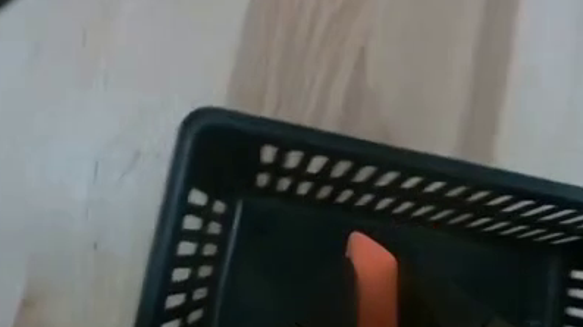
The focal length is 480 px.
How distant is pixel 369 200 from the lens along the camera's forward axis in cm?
16.1

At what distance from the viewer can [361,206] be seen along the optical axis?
0.555 ft

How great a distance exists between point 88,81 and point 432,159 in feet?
0.406

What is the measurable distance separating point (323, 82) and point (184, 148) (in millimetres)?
81

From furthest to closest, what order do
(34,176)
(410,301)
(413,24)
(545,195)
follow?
(413,24) > (34,176) > (545,195) > (410,301)

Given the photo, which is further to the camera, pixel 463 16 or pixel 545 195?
pixel 463 16

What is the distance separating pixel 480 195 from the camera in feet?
0.453

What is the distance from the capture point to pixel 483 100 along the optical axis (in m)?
0.190

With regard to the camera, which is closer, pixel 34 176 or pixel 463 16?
pixel 34 176

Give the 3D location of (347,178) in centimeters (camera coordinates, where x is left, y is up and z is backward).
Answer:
(-1.7, -0.5, -14.6)

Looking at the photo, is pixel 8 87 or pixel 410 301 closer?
pixel 410 301

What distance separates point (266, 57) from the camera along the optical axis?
0.604 feet

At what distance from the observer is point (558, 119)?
0.629 ft

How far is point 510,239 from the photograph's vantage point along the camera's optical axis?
0.178m

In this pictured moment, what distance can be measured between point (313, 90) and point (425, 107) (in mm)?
45

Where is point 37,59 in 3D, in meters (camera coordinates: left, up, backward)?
(0.088, 0.036, -0.176)

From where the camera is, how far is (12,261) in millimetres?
165

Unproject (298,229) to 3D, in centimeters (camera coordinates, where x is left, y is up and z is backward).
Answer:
(-0.3, -2.5, -17.5)

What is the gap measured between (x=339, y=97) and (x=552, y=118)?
0.091m

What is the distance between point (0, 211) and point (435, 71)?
0.545 feet

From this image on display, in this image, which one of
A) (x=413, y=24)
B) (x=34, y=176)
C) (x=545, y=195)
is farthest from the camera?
(x=413, y=24)

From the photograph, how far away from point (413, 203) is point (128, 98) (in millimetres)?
107

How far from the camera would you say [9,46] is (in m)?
0.176
